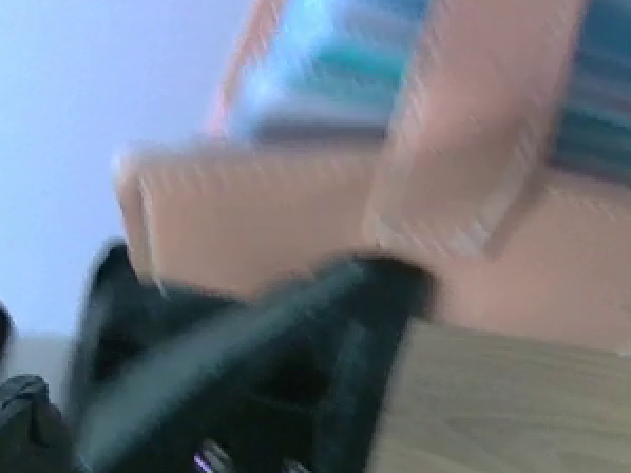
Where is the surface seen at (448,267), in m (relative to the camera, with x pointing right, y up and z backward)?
(0.024, -0.005, -0.147)

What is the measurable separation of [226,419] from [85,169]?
0.585m

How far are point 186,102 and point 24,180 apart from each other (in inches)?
6.15

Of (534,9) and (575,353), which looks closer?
(534,9)

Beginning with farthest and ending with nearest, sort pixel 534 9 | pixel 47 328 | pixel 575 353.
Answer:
pixel 47 328 > pixel 575 353 > pixel 534 9

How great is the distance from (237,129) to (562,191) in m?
0.053

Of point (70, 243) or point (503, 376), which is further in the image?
point (70, 243)

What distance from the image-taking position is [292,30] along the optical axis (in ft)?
0.407

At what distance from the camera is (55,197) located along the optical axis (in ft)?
2.387

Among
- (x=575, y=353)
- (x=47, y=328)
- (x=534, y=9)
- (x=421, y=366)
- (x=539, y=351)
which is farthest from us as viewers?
(x=47, y=328)

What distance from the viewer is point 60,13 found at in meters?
0.731

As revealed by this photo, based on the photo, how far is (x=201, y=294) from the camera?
18.9cm

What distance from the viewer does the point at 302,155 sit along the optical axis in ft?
0.413

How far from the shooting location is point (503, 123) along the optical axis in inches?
4.58

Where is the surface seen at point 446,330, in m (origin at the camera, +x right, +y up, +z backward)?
(0.093, -0.066, -0.592)

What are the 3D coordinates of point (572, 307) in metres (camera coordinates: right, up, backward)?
(0.049, -0.013, -0.155)

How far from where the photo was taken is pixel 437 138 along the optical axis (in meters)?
0.118

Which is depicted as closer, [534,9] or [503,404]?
[534,9]

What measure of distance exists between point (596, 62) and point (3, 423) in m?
0.103

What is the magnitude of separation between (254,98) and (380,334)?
2.39 inches

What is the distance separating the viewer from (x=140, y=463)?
17.8cm

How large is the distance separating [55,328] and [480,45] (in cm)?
66.5

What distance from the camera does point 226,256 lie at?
0.146m
